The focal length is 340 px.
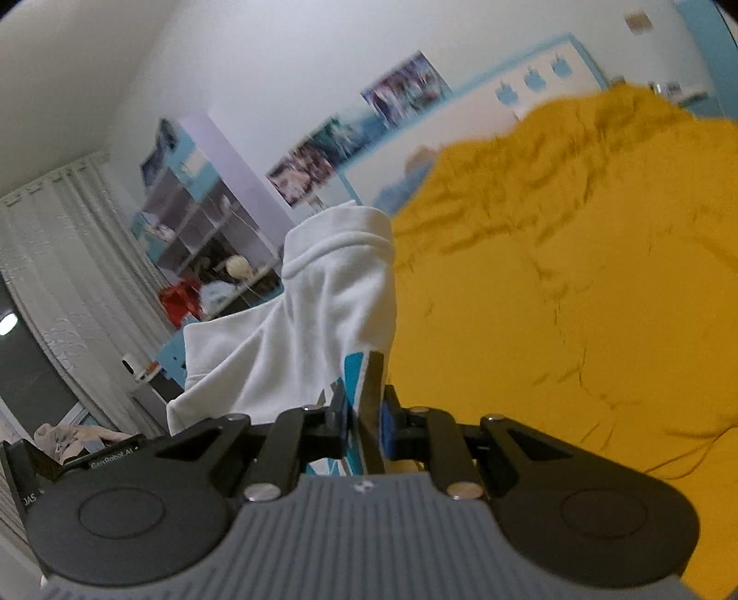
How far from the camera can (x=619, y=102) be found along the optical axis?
0.775m

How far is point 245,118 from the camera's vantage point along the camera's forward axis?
5.822 ft

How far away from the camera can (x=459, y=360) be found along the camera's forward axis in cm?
51.3

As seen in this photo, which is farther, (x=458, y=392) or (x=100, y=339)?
(x=100, y=339)

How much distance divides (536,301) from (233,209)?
190.3cm

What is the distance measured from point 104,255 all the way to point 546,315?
2.966 metres

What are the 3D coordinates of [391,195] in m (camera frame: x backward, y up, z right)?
(-1.382, 0.485, 0.095)

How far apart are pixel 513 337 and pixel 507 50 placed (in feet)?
4.861

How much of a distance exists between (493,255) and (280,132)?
1590mm

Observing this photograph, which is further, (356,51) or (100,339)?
(100,339)

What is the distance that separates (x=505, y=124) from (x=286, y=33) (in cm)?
126.6

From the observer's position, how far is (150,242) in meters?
2.302

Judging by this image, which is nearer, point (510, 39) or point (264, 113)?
point (510, 39)

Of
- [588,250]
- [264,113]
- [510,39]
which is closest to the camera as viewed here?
[588,250]

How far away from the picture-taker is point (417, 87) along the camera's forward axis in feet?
4.651

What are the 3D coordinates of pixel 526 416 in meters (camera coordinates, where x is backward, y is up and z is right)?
(-0.343, -0.115, 0.175)

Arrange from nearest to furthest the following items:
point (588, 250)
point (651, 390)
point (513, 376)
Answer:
1. point (651, 390)
2. point (513, 376)
3. point (588, 250)

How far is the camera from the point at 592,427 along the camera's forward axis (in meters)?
0.270

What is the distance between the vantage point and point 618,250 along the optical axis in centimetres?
43.2

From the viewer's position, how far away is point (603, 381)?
0.980 ft

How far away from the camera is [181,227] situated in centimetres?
216.7

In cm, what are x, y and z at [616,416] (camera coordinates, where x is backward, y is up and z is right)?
(-25.7, -10.0, 23.8)

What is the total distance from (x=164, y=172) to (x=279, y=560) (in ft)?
8.219
